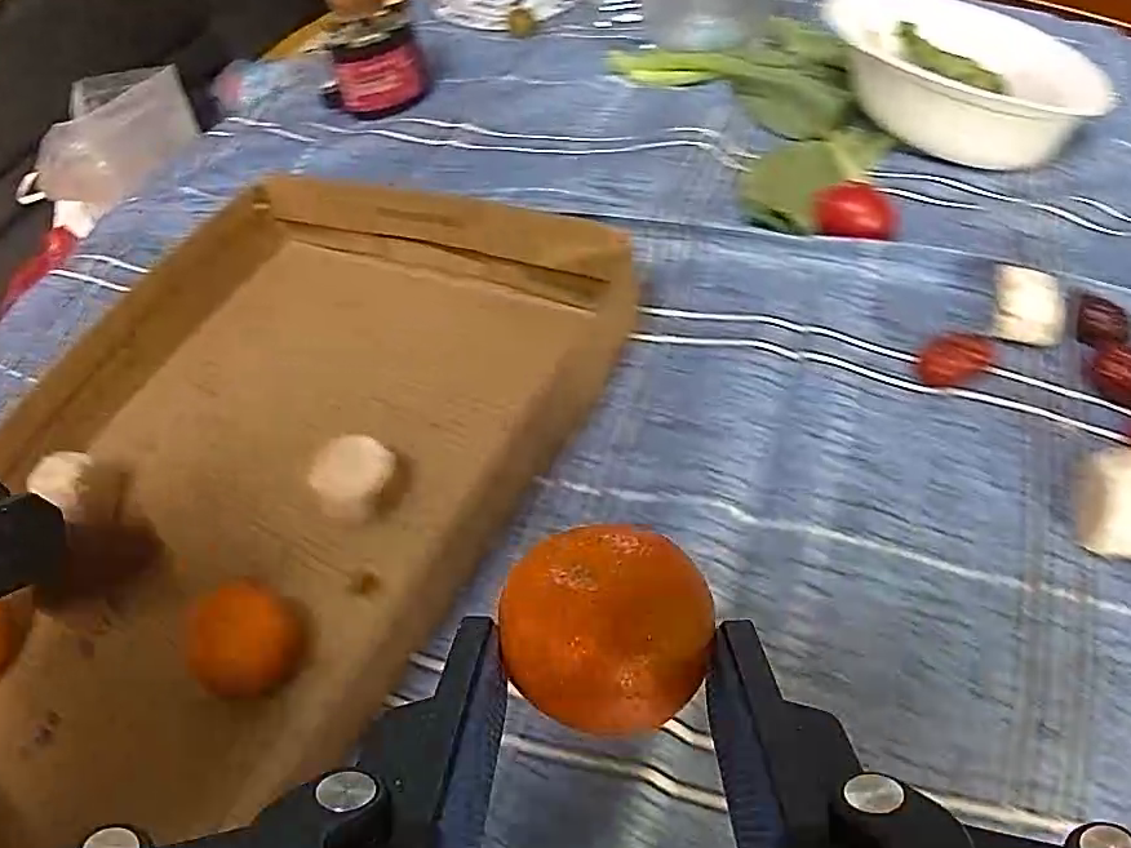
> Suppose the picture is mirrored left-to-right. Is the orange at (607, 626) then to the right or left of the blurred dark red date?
left
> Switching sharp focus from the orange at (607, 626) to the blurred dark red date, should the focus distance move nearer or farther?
farther
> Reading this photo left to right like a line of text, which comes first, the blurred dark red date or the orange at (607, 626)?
the blurred dark red date
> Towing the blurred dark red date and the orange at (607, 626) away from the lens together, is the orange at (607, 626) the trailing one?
yes
